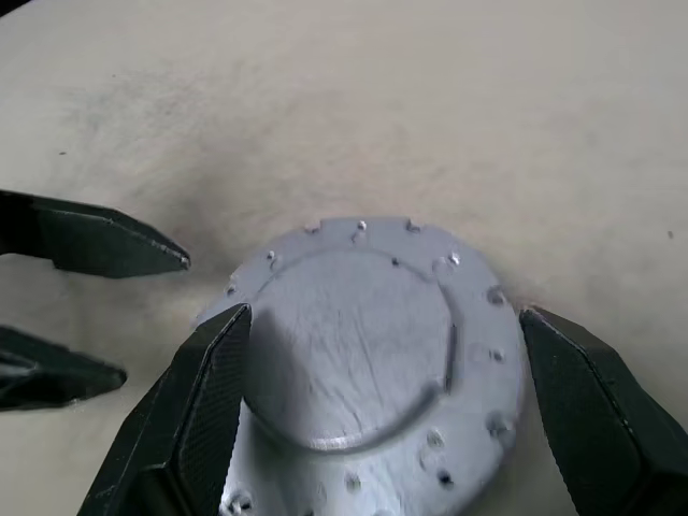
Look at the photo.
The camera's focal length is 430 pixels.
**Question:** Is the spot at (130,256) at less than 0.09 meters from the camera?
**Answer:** No

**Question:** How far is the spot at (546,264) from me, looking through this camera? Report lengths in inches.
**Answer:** 5.5

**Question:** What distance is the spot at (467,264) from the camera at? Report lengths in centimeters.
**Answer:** 10.7

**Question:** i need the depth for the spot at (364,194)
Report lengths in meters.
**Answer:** 0.184

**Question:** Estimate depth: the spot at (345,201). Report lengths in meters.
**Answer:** 0.184

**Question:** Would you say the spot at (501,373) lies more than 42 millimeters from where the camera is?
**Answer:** Yes

